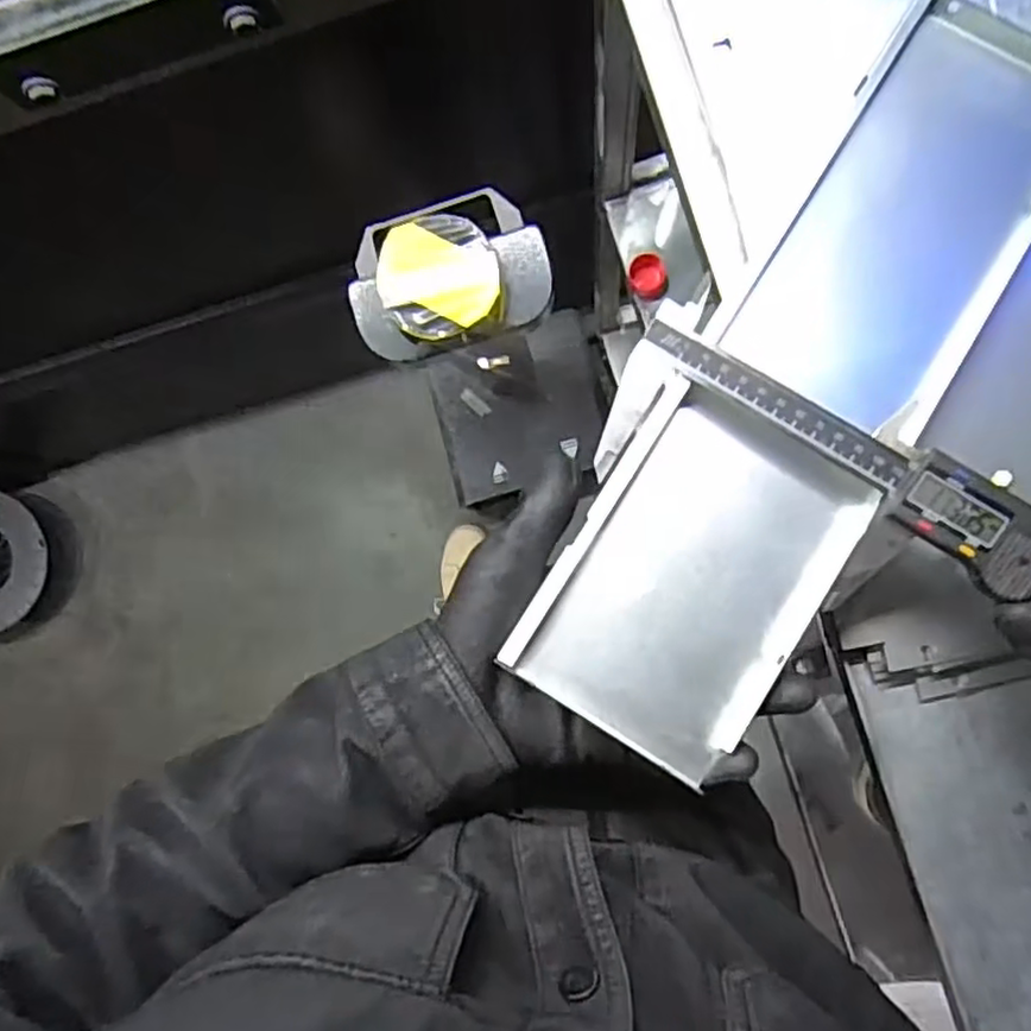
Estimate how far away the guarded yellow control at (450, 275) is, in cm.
57.9
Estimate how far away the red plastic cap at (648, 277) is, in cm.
75.1
